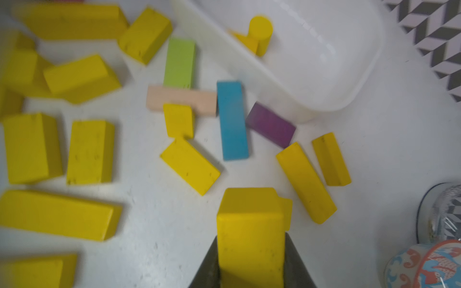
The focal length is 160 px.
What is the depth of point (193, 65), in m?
0.206
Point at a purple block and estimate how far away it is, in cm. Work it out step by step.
Location: (270, 125)
Edge pixels: (249, 112), (291, 138)
Size in the image = sqrt((291 - 249)**2 + (138 - 112)**2) = 49 px
Physical size ~ 6.1 cm
Depth = focal length * physical size / size in the image = 160 * 6.1 / 49 = 19.9 cm
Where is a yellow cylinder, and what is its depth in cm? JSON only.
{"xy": [260, 29], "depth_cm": 20.0}
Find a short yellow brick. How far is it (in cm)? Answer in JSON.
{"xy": [249, 219], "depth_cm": 6.7}
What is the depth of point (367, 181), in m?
0.231
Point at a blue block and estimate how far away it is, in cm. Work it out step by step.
Location: (232, 120)
Edge pixels: (229, 81), (236, 159)
Size in the image = sqrt((236 - 229)**2 + (159 - 81)**2) = 78 px
Physical size ~ 9.2 cm
Depth = focal length * physical size / size in the image = 160 * 9.2 / 78 = 18.9 cm
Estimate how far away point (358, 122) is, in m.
0.249
